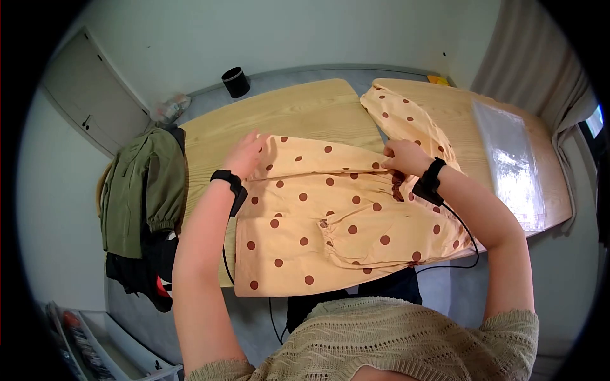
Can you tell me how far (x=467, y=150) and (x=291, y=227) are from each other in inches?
20.49

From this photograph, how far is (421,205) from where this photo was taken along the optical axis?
0.376 m

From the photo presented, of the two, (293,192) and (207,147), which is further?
(207,147)

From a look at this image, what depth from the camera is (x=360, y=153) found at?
439 millimetres

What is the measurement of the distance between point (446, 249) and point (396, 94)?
1.465 feet

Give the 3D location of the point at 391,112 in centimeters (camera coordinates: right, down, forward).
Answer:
(20.5, -22.8, 46.1)

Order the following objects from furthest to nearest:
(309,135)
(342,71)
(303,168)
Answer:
1. (342,71)
2. (309,135)
3. (303,168)

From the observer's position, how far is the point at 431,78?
151.9 cm

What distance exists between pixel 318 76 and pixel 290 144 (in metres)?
1.744

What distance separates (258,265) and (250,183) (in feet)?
0.638

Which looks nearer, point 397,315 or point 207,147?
point 397,315

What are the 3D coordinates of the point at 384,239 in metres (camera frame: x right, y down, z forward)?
(0.126, 0.076, 0.335)

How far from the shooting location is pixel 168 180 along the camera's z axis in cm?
43.0

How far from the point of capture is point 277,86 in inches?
69.09

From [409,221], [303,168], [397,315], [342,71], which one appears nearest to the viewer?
[397,315]

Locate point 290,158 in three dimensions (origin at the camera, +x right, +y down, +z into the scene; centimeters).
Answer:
(-5.8, -9.4, 45.5)

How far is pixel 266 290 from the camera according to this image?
14.21 inches

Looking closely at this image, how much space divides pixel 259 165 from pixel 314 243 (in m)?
0.234

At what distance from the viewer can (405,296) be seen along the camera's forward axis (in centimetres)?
45.7

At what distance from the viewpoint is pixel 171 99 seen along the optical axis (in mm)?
1497

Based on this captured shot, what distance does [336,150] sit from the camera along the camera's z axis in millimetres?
445

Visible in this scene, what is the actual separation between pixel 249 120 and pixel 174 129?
353 millimetres

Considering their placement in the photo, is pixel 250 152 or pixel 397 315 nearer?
pixel 397 315
